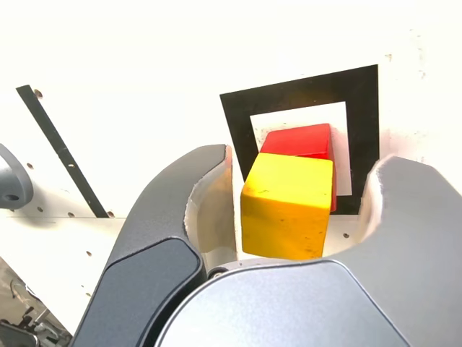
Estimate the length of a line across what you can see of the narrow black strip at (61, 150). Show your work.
Physical size ~ 14.9 cm
Edge pixels: (21, 86), (103, 217)
Apparent size = sqrt((103 - 21)**2 + (217 - 86)**2) = 155 px
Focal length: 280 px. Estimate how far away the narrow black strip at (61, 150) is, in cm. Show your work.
Distance from the camera = focal length * physical size / apparent size = 280 * 14.9 / 155 = 26.9 cm
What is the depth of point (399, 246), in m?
0.063
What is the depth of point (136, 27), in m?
0.187
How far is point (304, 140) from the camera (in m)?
0.170
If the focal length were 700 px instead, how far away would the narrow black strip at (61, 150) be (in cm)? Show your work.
Distance from the camera = focal length * physical size / apparent size = 700 * 14.9 / 155 = 67.3 cm
